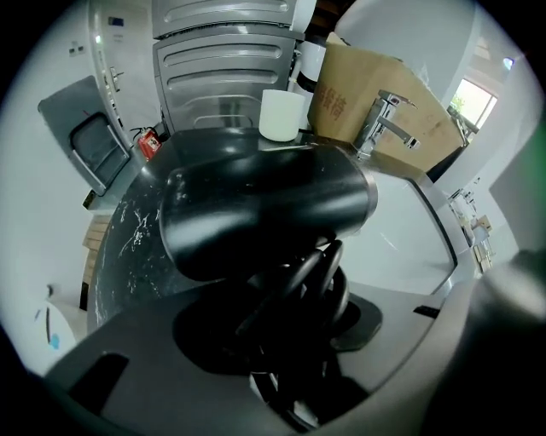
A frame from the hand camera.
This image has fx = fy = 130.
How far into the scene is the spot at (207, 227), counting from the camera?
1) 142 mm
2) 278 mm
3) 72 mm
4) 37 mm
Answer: 3) 72 mm
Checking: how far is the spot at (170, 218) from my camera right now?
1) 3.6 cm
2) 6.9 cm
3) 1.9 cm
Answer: 2) 6.9 cm
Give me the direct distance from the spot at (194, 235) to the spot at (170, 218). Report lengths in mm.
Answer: 20 mm.
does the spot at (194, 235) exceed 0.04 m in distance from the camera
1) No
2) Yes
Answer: 2) Yes
